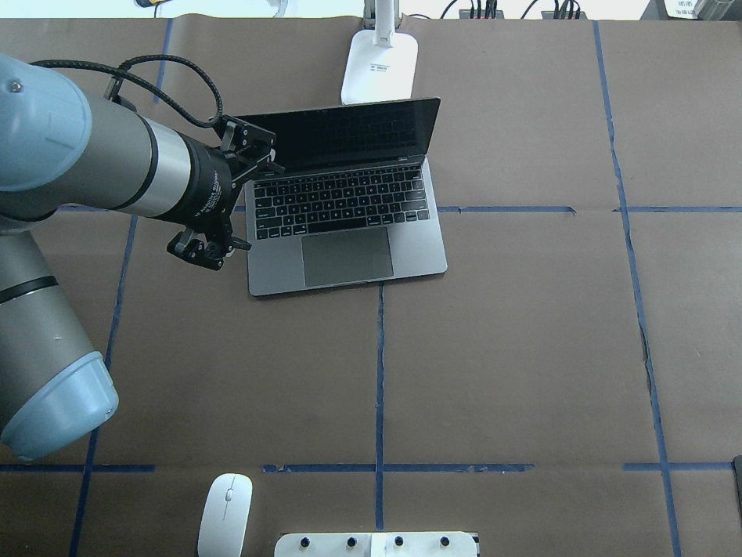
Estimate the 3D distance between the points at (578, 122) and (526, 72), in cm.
13.4
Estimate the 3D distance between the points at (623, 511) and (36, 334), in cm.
71.8
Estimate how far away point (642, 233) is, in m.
0.887
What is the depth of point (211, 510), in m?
0.711
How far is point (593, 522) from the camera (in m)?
0.735
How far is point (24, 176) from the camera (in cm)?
31.5
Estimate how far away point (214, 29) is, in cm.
102.5
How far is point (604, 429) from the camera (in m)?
0.780
